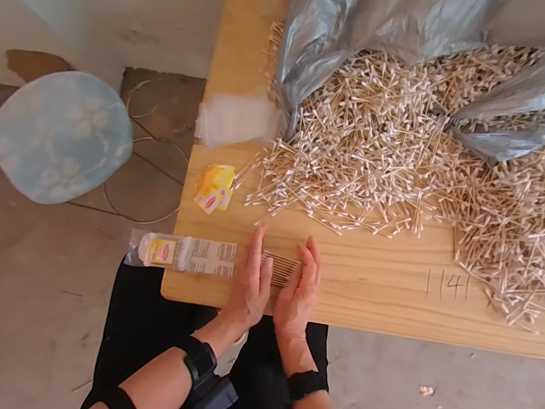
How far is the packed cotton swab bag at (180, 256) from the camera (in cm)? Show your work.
Edges: (128, 247), (234, 261)
Real size ≈ 19.3 cm
Size in pixels = sqrt((234 - 128)^2 + (261 - 247)^2) = 107 px
Focal length ≈ 260 px
Depth = focal length * real size / size in pixels = 260 * 19.3 / 107 = 46.9 cm
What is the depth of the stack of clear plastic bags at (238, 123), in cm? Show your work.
Edges: (196, 122), (281, 114)
Real size ≈ 16.5 cm
Size in pixels = sqrt((281 - 196)^2 + (122 - 114)^2) = 85 px
Depth = focal length * real size / size in pixels = 260 * 16.5 / 85 = 50.5 cm
